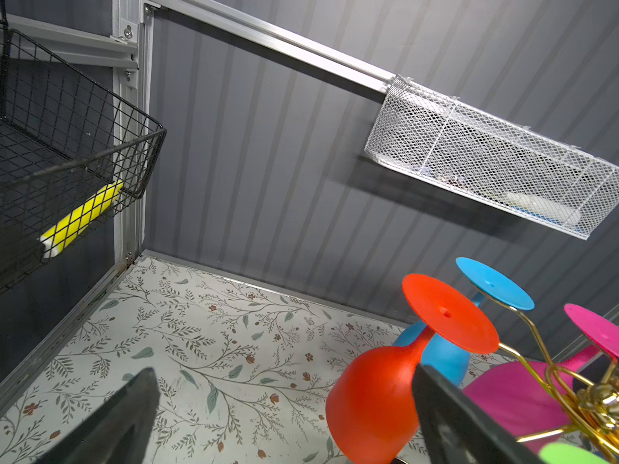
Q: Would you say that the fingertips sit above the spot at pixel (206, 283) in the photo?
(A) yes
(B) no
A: B
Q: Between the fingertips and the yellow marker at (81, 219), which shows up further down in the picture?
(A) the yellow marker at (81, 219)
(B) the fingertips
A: B
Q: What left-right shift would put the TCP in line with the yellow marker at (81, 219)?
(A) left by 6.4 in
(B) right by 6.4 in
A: A
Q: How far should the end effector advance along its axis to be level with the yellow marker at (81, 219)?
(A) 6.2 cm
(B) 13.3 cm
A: B
